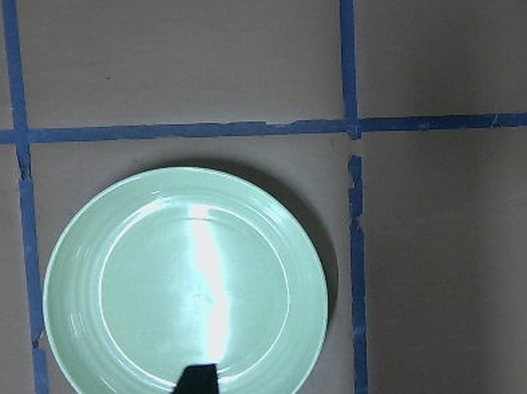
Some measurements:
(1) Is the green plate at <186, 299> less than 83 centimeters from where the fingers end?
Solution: yes
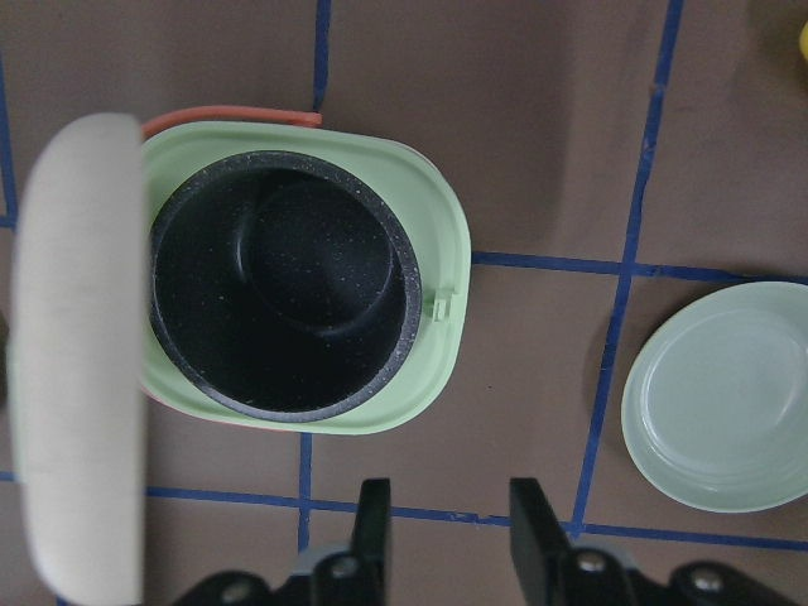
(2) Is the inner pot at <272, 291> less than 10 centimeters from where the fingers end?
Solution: no
